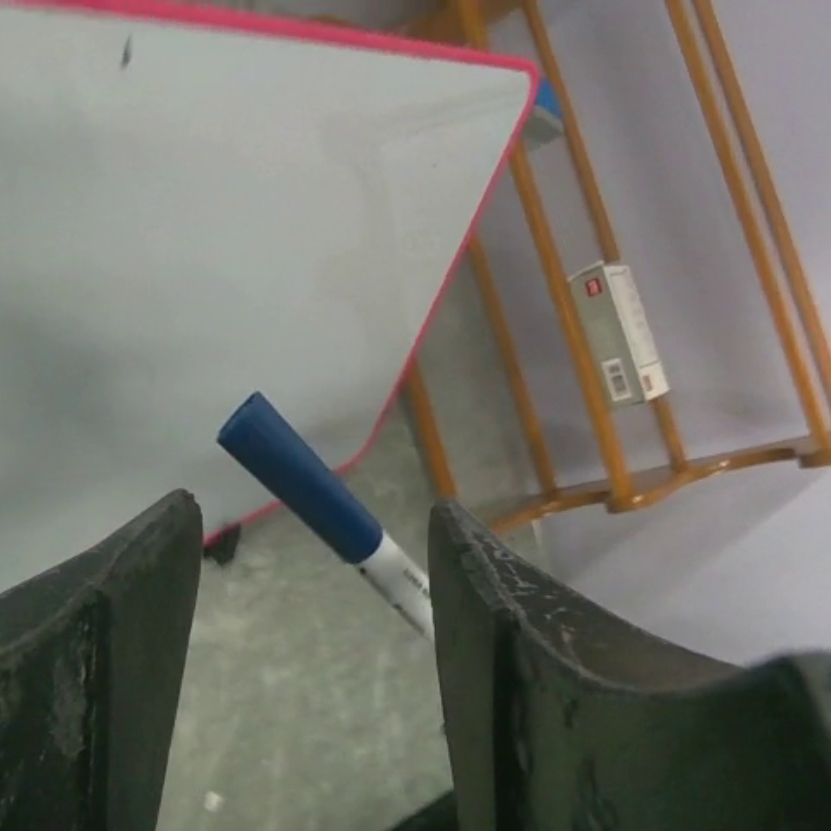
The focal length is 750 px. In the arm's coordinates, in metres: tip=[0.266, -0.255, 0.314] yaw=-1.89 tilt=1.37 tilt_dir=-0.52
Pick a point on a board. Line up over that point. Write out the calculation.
Board: pixel (7, 229)
Where the gripper would land: (313, 507)
Gap right in the image: about -0.040 m
Gap up in the image: about 0.094 m
Image right, in the arm's axes = (cos(yaw), sin(yaw)) = (cos(-1.89), sin(-1.89)) = (-0.314, -0.949)
Image up, in the arm's axes = (-sin(yaw), cos(yaw)) = (0.949, -0.314)
Move = gap right * image right + gap up * image up = -0.040 * (-0.314, -0.949) + 0.094 * (0.949, -0.314) = (0.102, 0.008) m
New position = tip + move = (0.266, -0.255) + (0.102, 0.008) = (0.368, -0.247) m
Distance to move = sqrt(0.102^2 + 0.008^2) = 0.102 m
Lined up to begin with (within 0.02 m)? 0.102 >= 0.02, so no
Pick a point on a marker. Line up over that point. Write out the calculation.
Marker: pixel (262, 440)
Where the gripper would land: (313, 507)
Gap right in the image: about -0.020 m
Gap up in the image: about 0.007 m
Image right, in the arm's axes = (cos(yaw), sin(yaw)) = (cos(-1.89), sin(-1.89)) = (-0.314, -0.949)
Image up, in the arm's axes = (-sin(yaw), cos(yaw)) = (0.949, -0.314)
Move = gap right * image right + gap up * image up = -0.020 * (-0.314, -0.949) + 0.007 * (0.949, -0.314) = (0.013, 0.017) m
New position = tip + move = (0.266, -0.255) + (0.013, 0.017) = (0.279, -0.238) m
Distance to move = sqrt(0.013^2 + 0.017^2) = 0.021 m
Lined up to begin with (within 0.02 m)? 0.021 >= 0.02, so no
